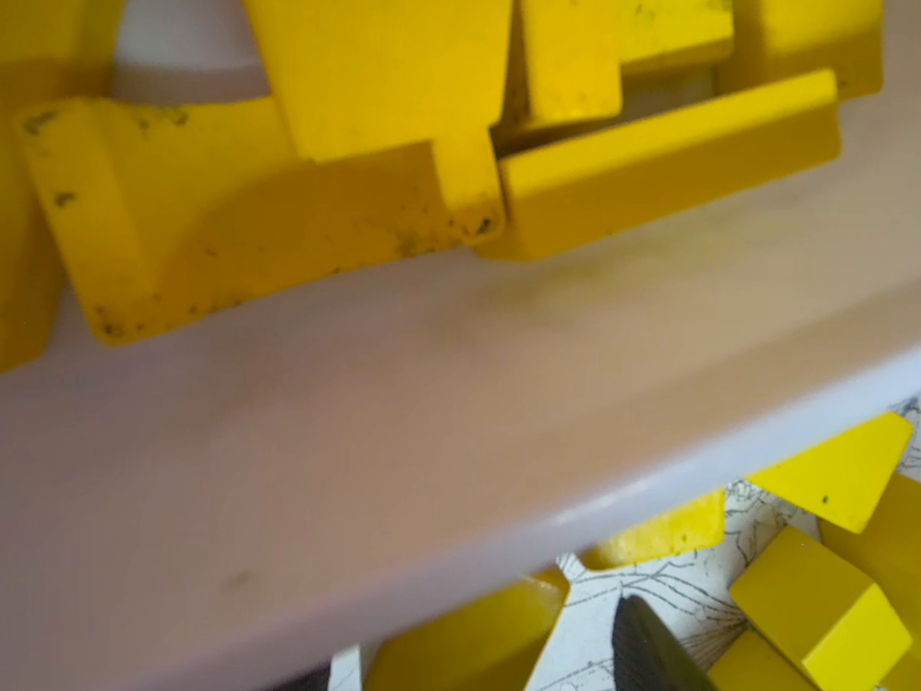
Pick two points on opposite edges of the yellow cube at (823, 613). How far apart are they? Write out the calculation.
Actual size ≈ 2.6 cm
Edge pixels: (783, 655), (863, 574)
Apparent size = √((863 - 783)² + (655 - 574)²) = 114 px
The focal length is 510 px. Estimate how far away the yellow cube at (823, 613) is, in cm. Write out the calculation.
Depth = focal length × actual size / apparent size = 510 × 2.6 / 114 = 11.6 cm
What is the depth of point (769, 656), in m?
0.13
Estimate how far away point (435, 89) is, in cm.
6.9
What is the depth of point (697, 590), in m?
0.14
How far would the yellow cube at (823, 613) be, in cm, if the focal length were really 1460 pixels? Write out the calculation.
Depth = focal length × actual size / apparent size = 1460 × 2.6 / 114 = 33.3 cm
